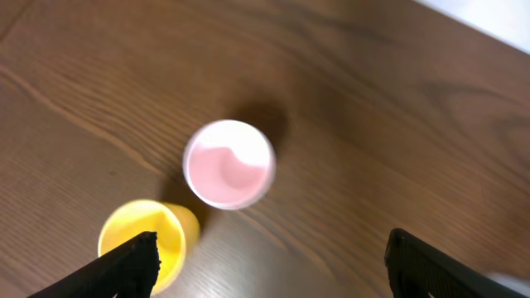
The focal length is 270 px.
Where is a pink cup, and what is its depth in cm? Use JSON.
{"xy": [228, 165], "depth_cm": 27.9}
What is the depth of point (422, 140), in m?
0.318
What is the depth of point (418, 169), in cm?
31.4
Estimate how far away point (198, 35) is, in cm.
34.6
